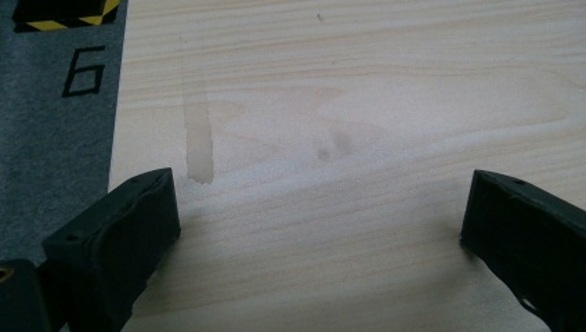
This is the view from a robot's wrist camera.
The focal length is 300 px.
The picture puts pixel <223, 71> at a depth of 127 mm.
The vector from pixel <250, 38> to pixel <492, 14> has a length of 117 mm.
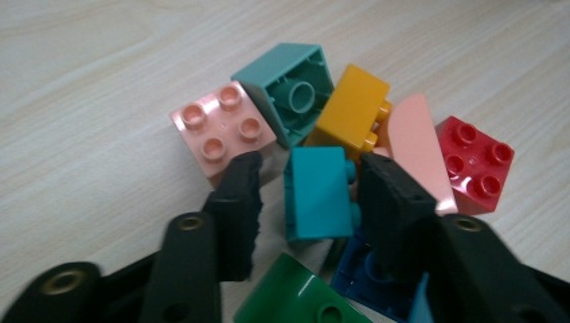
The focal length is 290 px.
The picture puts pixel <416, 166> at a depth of 106 mm.
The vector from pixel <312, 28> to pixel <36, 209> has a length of 154 mm.
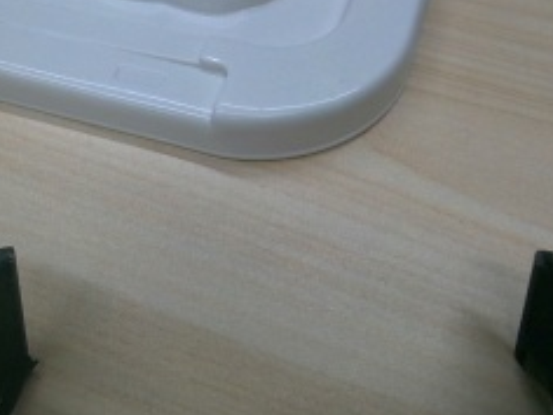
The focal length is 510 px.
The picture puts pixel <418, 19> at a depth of 130 mm.
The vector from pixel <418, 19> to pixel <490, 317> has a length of 72 mm.
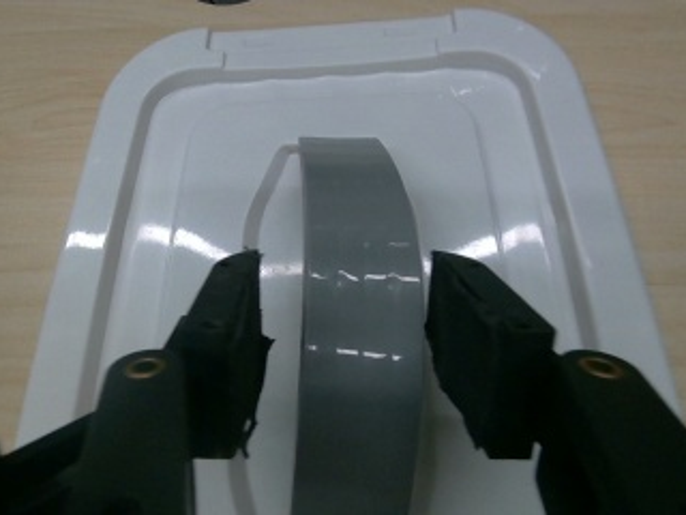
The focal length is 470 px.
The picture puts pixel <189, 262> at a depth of 148 mm.
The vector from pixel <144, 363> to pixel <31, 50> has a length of 202 mm.
